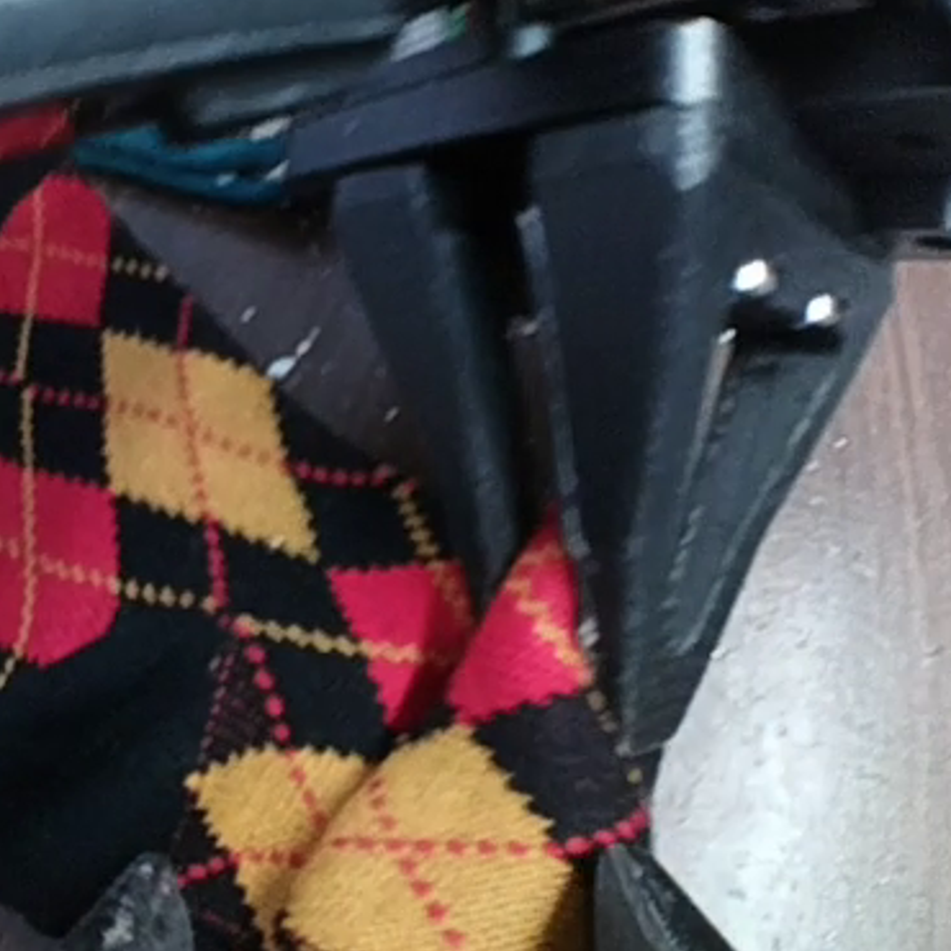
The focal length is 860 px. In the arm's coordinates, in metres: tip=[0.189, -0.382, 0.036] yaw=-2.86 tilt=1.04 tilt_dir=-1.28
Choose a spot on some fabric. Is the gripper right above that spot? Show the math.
Fabric: at (235, 669)
Where the gripper would land: (394, 891)
Error right in the picture ≈ -0.024 m
Error up in the picture ≈ 0.034 m
Picture right, in the arm's axes = (cos(yaw), sin(yaw)) = (cos(-2.86), sin(-2.86)) = (-0.961, -0.278)
Picture up, in the arm's axes = (-sin(yaw), cos(yaw)) = (0.278, -0.961)
Move = error right * picture right + error up * picture up = -0.024 * (-0.961, -0.278) + 0.034 * (0.278, -0.961) = (0.033, -0.026) m
New position = tip + move = (0.189, -0.382) + (0.033, -0.026) = (0.222, -0.408) m
Distance to move = sqrt(0.033^2 + (-0.026)^2) = 0.042 m
Lined up (within 0.02 m)? 0.042 >= 0.02, so no
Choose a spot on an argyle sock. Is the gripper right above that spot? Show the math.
Argyle sock: at (440, 900)
Where the gripper would land: (394, 891)
Error right in the picture ≈ 0.006 m
Error up in the picture ≈ -0.002 m
Picture right, in the arm's axes = (cos(yaw), sin(yaw)) = (cos(-2.86), sin(-2.86)) = (-0.961, -0.278)
Picture up, in the arm's axes = (-sin(yaw), cos(yaw)) = (0.278, -0.961)
Move = error right * picture right + error up * picture up = 0.006 * (-0.961, -0.278) + (-0.002) * (0.278, -0.961) = (-0.006, 0.000) m
New position = tip + move = (0.189, -0.382) + (-0.006, 0.000) = (0.183, -0.382) m
Distance to move = sqrt((-0.006)^2 + 0.000^2) = 0.006 m
Lined up (within 0.02 m)? 0.006 < 0.02, so yes
